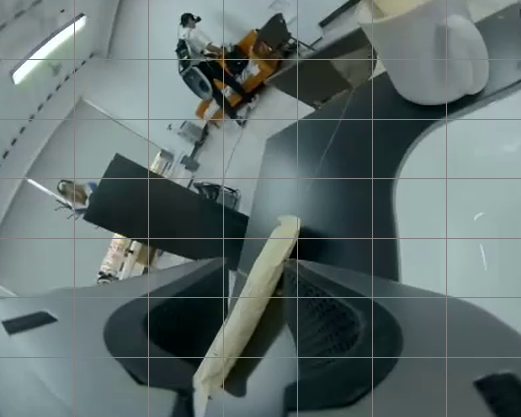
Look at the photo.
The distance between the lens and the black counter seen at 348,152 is 0.19 metres.
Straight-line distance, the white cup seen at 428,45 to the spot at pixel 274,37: 2.25 metres.
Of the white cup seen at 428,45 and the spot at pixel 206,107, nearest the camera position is the white cup seen at 428,45.
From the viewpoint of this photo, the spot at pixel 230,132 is 2.86 metres away.
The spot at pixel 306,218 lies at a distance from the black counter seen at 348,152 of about 0.08 metres.
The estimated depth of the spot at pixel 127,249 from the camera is 2.63 metres.
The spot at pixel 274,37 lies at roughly 1.60 metres from the camera.
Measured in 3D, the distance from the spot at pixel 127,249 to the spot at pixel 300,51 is 3.66 metres.
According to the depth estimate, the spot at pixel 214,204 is 1.32 metres from the camera.
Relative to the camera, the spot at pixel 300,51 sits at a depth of 2.08 metres.
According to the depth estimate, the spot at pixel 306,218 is 0.21 metres from the camera.
